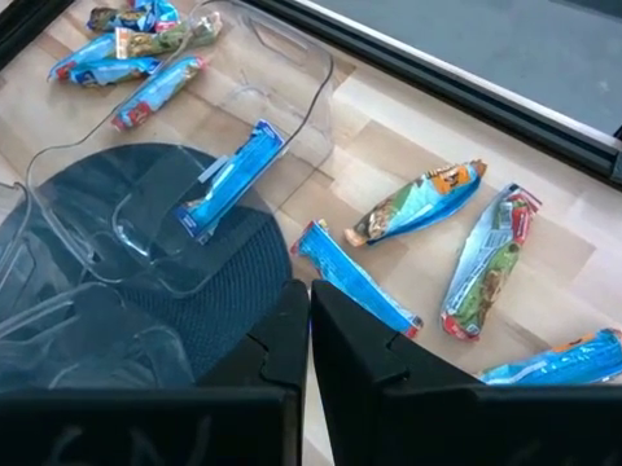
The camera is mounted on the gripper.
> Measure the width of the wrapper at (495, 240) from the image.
Something like 3.9 centimeters.
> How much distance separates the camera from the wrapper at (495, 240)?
33.6 centimeters or so.
